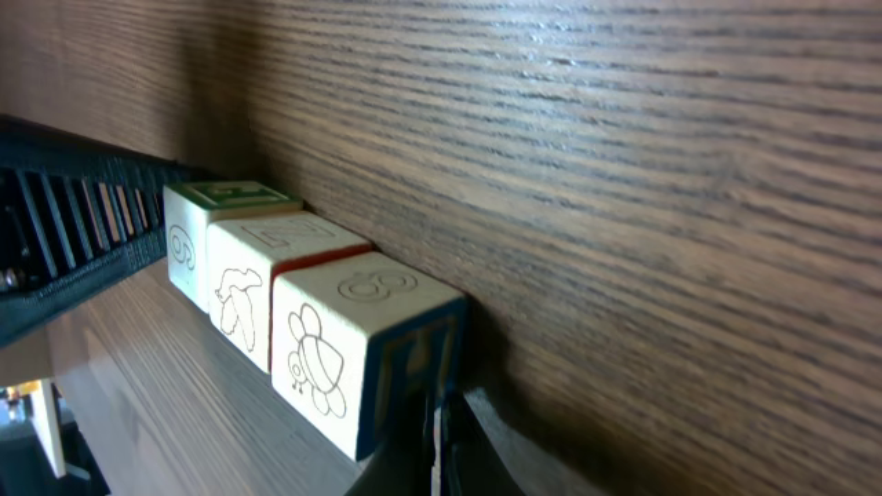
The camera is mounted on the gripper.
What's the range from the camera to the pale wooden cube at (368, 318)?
83 mm
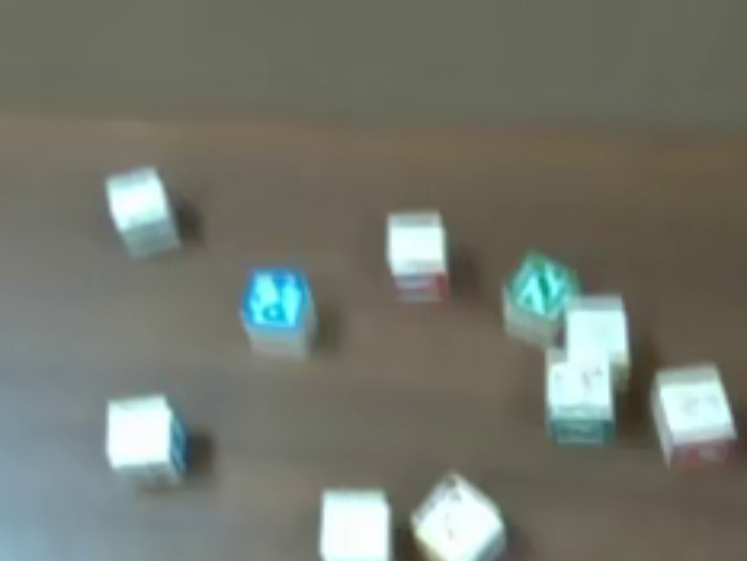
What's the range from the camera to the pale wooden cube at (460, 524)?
468 mm
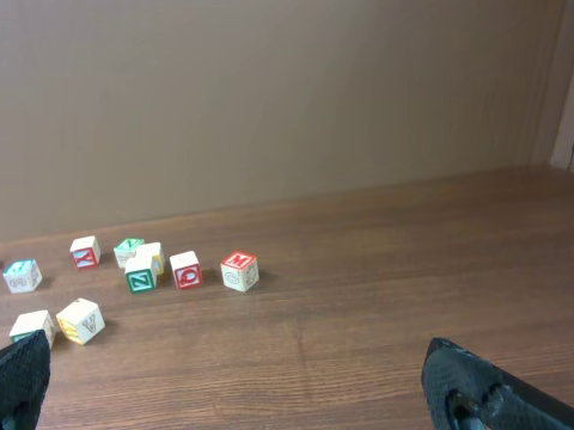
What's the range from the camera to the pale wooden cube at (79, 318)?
376 mm
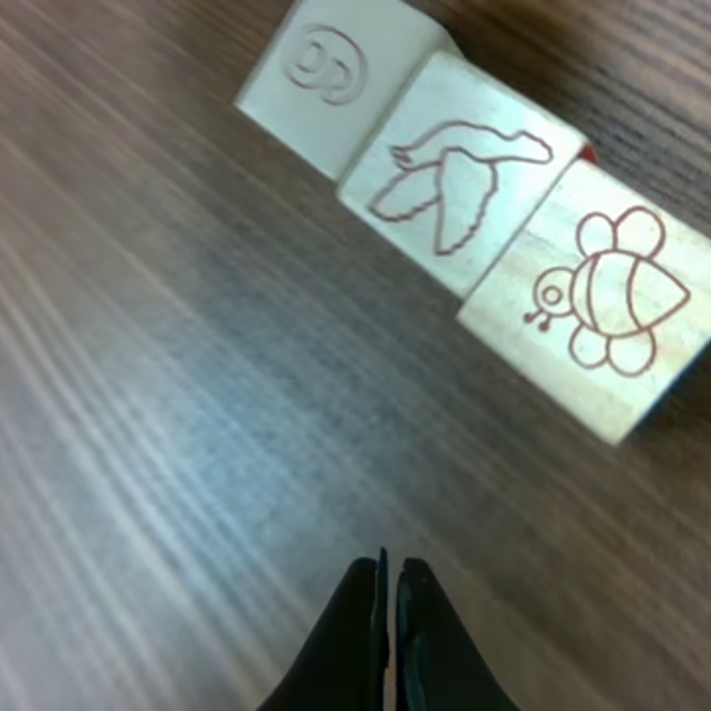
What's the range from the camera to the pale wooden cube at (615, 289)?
88 mm
